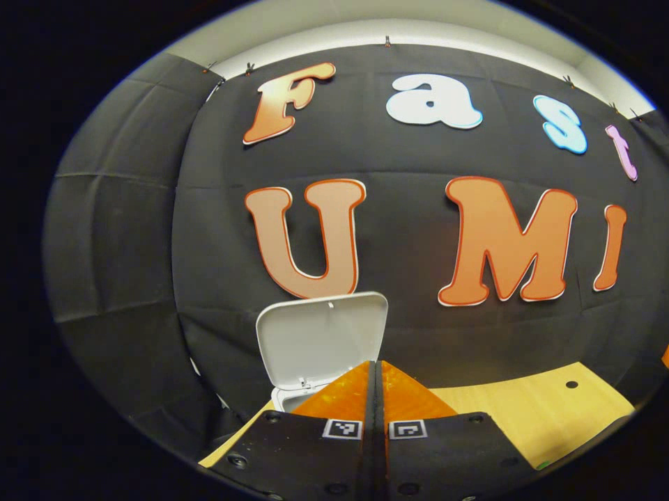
- How far apart are the spot at column 507, row 200 and the spot at column 241, row 186 in real space, point to point?
a: 1.34 metres
b: 0.67 metres
c: 5.35 metres
d: 2.68 metres
- b: 0.67 metres
- How far apart are the raised lid at pixel column 320, row 336 and the spot at column 425, row 318 in real space, point to point?
a: 0.57 metres
b: 0.29 metres
c: 2.22 metres
d: 1.12 metres
- b: 0.29 metres
- How far apart are the spot at column 472, row 167 and the spot at column 529, row 313 in real space, point to point?
a: 0.98 metres
b: 0.20 metres
c: 0.45 metres
- c: 0.45 metres
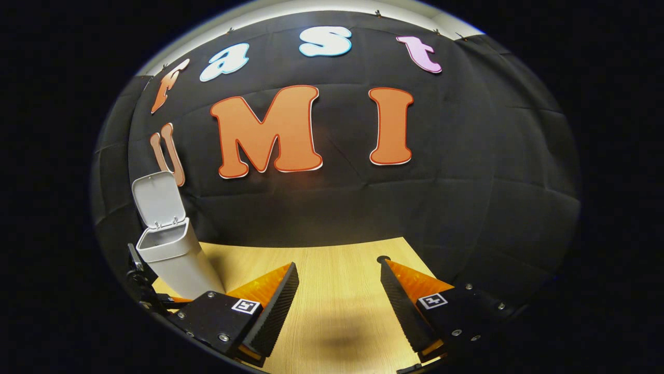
- How far apart are the spot at column 470, row 222 and the spot at column 400, row 251 in real space, point to point?
a: 0.22 metres
b: 0.45 metres
- b: 0.45 metres
- How far apart are the spot at column 411, row 230 and the spot at column 455, row 257 in real space, point to point?
a: 0.42 metres
b: 0.78 metres
- a: 0.42 metres
- How far apart are the spot at column 328, row 74 and the spot at column 354, row 237 in real space, point to point?
a: 2.58 metres
b: 0.73 metres
c: 1.37 metres
d: 4.85 metres
- b: 0.73 metres
